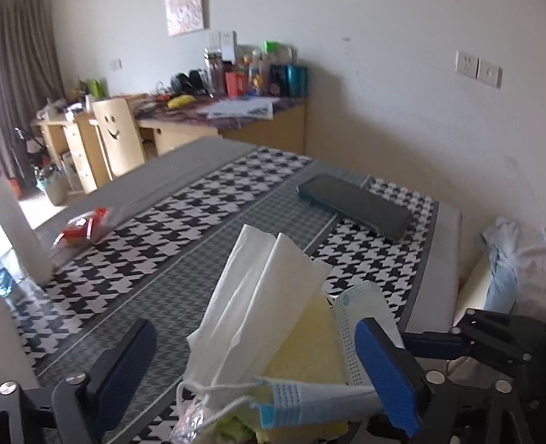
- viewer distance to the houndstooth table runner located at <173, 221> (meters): 0.34
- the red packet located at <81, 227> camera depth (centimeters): 30
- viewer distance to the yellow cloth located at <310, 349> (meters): 0.15
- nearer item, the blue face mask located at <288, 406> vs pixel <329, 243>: blue face mask located at <288, 406>
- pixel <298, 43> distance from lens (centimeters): 98
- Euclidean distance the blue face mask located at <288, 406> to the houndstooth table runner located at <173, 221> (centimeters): 29
